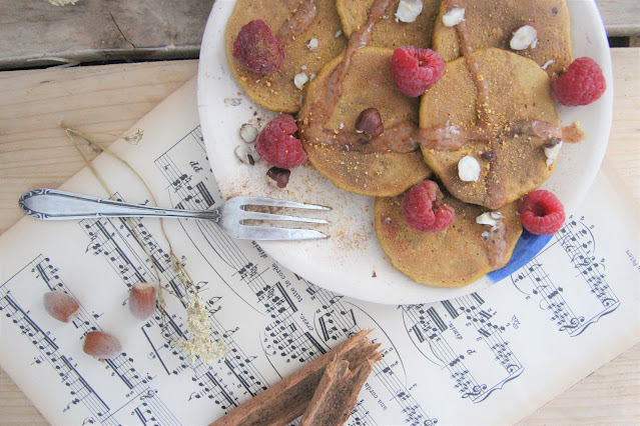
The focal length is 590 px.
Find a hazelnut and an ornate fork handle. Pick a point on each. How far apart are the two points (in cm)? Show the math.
Hazelnut: at (101, 345), depth ≈ 30.0 cm
Ornate fork handle: at (95, 207), depth ≈ 29.8 cm
Difference in the image plane ≈ 7.0 cm
Depth difference = 30.0 - 29.8 = 0.2 cm
Total distance = √(difference in the image plane² + depth difference²) = √(7.0² + 0.2²) = 7.0 cm
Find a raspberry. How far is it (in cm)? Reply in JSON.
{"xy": [427, 208], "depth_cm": 26.0}
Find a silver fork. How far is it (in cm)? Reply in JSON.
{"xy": [220, 216], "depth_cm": 29.0}
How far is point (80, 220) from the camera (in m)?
0.308
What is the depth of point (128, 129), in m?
0.303
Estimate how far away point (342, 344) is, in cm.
30.8
